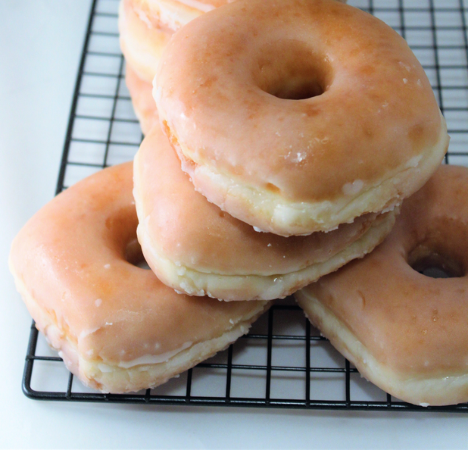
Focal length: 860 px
1. Given 400 millimeters, is pixel (210, 260) nearer the camera than that?
yes
2. Report the point-to-point distance between the doughnut hole @ (292, 71) and the glazed doughnut @ (114, 292).
roughly 95 millimeters
3. What is the Euclidean distance between pixel (467, 368) and pixel (435, 365)?
roughly 11 millimeters
4. Could you work out the distance between pixel (56, 267) and pixel (210, 260)?
roughly 57 millimeters
